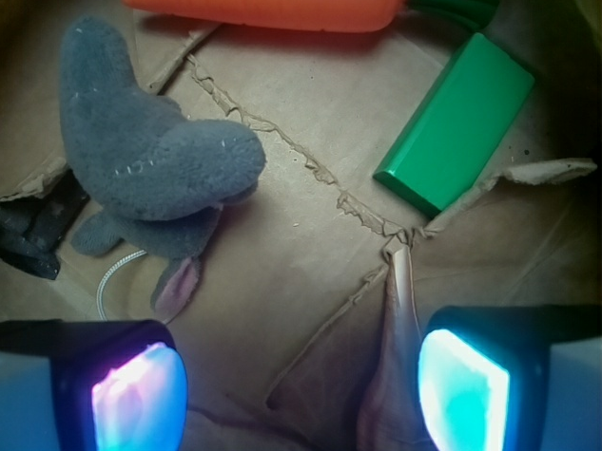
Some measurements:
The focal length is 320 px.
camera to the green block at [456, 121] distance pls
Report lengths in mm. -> 107
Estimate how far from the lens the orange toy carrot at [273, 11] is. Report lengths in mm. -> 101
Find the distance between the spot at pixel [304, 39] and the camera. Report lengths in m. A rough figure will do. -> 0.12
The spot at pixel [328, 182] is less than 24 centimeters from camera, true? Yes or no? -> Yes
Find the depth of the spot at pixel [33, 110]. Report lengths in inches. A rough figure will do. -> 5
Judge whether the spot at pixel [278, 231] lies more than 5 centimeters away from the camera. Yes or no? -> Yes
